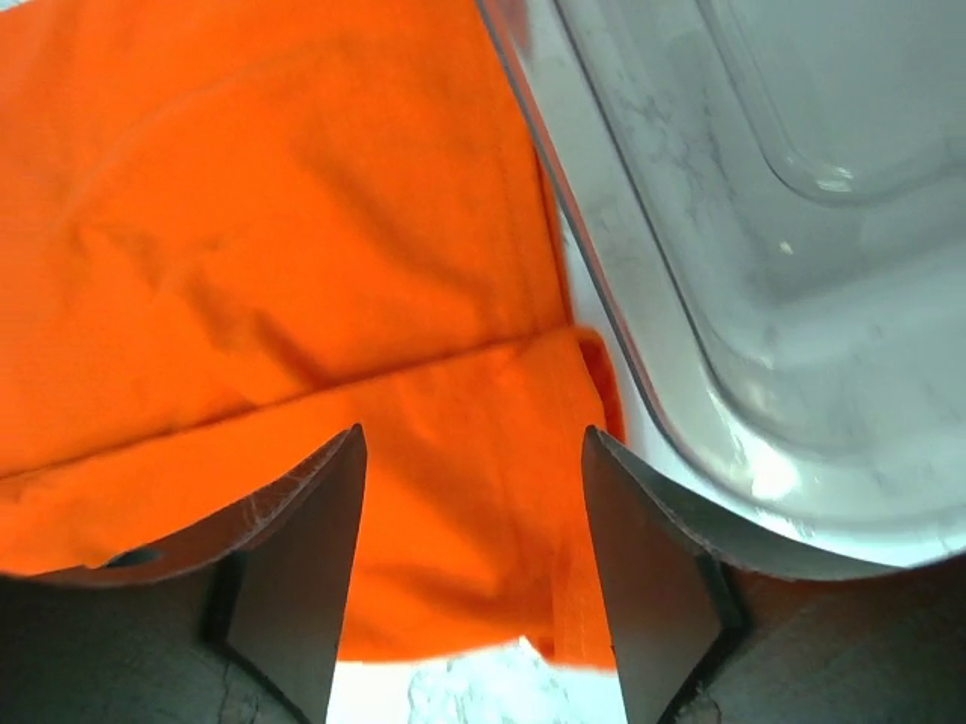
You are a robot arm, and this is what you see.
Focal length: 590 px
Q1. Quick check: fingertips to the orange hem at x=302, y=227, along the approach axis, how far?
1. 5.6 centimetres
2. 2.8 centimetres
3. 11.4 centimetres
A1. 3

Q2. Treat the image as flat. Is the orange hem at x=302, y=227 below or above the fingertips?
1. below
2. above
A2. 2

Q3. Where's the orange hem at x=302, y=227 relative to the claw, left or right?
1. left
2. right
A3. 1

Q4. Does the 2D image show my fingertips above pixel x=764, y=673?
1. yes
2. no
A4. 1

